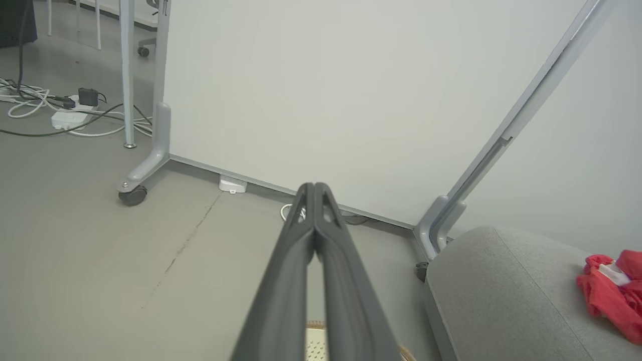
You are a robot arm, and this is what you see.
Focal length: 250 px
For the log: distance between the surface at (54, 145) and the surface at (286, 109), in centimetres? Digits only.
77
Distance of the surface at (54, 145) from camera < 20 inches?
Nope.
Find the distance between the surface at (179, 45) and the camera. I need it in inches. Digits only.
25
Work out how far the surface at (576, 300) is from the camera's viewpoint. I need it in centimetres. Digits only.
39
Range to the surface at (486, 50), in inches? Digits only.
25
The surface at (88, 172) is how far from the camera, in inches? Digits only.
28
